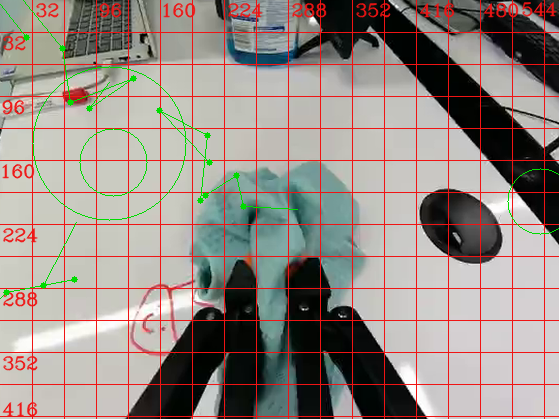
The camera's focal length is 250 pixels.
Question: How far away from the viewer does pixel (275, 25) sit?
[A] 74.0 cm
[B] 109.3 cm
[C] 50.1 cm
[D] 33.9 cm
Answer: D

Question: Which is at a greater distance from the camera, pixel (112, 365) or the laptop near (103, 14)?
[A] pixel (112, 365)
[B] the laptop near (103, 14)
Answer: B

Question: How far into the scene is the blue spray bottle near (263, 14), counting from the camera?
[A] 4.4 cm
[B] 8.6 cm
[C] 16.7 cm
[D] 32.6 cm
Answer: D

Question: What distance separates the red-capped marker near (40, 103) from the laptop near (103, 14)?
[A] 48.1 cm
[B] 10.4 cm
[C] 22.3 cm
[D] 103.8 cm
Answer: C

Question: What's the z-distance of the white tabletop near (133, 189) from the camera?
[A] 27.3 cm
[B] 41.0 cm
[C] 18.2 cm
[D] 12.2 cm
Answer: A

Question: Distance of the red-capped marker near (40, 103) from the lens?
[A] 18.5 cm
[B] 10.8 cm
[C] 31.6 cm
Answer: C

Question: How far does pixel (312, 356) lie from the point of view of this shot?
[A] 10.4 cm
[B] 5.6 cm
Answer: A

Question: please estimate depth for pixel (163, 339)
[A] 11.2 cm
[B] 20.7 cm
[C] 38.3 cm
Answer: B

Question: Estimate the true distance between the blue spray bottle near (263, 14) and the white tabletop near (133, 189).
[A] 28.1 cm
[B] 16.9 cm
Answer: A

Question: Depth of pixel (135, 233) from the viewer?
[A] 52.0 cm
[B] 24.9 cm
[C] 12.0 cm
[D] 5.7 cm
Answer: B

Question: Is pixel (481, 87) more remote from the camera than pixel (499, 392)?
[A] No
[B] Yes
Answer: B

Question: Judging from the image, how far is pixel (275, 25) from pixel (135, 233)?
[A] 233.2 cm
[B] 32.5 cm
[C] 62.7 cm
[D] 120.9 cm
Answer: B

